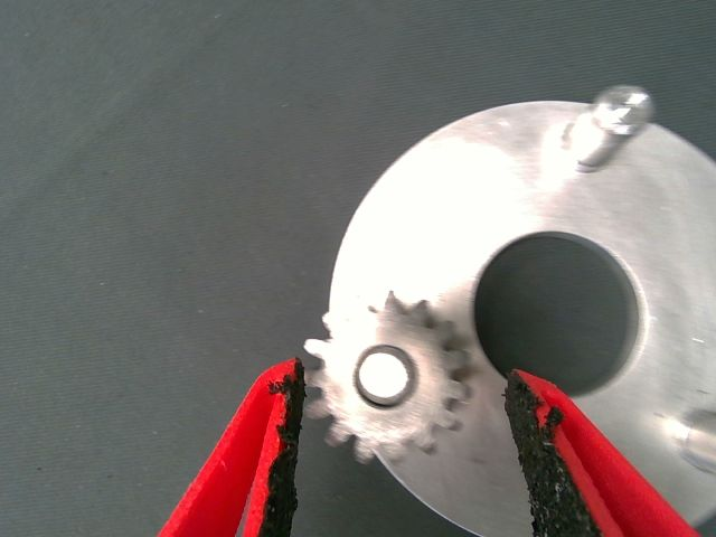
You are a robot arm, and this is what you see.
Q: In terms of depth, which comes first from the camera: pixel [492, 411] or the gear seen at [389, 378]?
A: the gear seen at [389, 378]
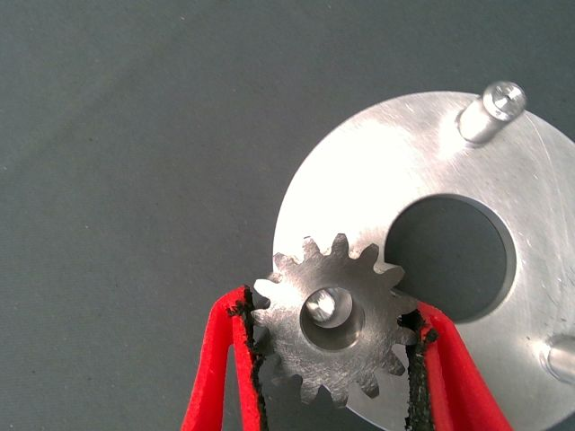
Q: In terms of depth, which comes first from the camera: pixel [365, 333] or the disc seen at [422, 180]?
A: pixel [365, 333]
